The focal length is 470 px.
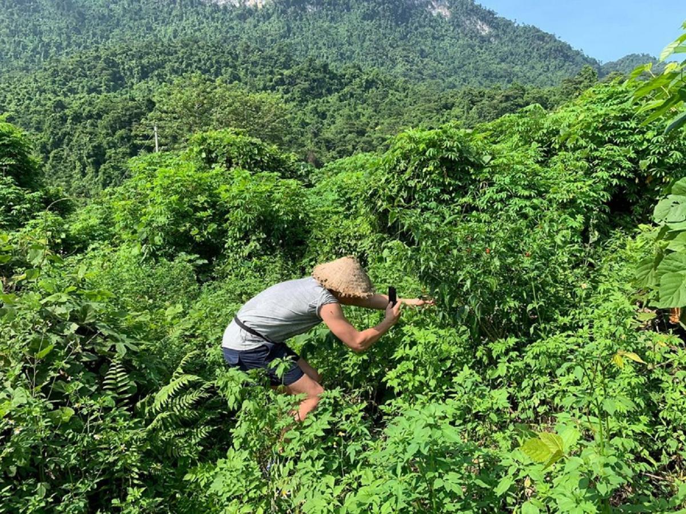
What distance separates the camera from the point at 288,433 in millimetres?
2064

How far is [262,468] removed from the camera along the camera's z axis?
2.27m

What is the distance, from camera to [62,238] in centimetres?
730

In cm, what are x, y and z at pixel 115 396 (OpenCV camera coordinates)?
(-130, 80, 267)

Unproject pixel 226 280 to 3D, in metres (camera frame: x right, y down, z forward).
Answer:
(-1.30, 0.26, 5.23)

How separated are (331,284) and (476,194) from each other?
11.8 ft

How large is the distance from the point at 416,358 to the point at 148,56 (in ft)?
285

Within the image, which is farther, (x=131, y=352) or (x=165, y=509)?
(x=131, y=352)

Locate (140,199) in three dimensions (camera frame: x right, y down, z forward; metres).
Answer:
(-3.10, -0.88, 7.15)

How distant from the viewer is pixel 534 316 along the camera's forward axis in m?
3.29

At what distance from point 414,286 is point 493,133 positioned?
582 centimetres

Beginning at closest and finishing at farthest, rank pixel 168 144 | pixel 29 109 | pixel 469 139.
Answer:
pixel 469 139 → pixel 168 144 → pixel 29 109

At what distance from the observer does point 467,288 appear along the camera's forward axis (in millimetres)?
2975

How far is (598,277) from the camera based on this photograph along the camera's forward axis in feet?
11.6

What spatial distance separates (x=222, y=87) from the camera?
100.0 feet

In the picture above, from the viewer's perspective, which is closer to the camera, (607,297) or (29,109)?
(607,297)

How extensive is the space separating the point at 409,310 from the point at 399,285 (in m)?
0.45

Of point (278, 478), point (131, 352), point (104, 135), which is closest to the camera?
point (278, 478)

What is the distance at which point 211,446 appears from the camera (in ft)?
9.76

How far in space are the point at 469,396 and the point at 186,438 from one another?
1.66 metres

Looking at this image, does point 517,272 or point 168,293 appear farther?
point 168,293

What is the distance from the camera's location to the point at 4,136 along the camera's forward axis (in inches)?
358

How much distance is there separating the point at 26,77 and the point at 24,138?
7891 cm
